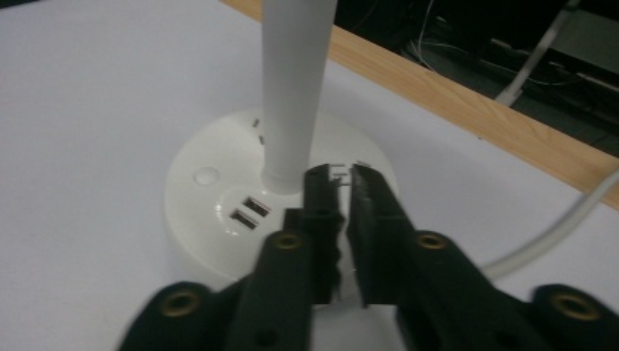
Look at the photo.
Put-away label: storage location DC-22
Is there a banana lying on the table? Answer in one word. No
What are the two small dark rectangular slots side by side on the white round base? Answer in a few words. USB ports
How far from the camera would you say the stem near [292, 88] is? 11.0 centimeters.
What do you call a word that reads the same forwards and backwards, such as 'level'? A word that reads the same in both directions is called a palindrome.
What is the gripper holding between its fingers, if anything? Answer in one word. Nothing
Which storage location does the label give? The label gives storage location DC-22.
